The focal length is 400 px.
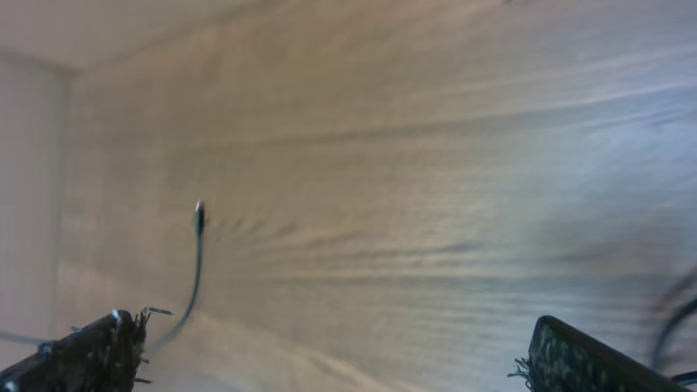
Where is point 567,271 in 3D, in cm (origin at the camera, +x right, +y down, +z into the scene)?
(14.2, 4.9, 25.8)

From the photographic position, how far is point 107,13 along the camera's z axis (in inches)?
19.96

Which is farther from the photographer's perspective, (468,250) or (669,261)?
(468,250)

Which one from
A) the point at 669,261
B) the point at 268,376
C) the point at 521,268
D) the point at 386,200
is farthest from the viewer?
the point at 268,376

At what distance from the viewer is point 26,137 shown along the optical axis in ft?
2.457

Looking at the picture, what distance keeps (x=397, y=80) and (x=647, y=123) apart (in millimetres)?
179

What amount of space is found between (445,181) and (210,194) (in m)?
0.304

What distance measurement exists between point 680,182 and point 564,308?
0.100 m

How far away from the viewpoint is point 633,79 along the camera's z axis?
240 millimetres

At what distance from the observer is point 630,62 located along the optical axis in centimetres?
24.1

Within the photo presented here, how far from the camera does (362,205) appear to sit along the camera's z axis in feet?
1.161

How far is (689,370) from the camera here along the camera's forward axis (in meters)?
0.222

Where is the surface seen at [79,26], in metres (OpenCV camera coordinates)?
(-0.389, -0.246, 0.553)

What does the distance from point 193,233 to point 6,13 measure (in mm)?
413

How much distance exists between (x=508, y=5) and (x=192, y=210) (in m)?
0.421

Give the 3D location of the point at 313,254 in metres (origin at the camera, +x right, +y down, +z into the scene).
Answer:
(-0.034, 0.057, 0.385)

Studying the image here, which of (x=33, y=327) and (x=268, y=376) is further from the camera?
(x=33, y=327)

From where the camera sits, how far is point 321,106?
387 millimetres

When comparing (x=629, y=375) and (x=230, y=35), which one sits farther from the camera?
(x=230, y=35)

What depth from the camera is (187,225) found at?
1.690 ft

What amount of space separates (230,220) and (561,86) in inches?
14.16

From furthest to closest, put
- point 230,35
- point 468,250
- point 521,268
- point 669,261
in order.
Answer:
1. point 230,35
2. point 468,250
3. point 521,268
4. point 669,261

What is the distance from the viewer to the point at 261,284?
427 mm
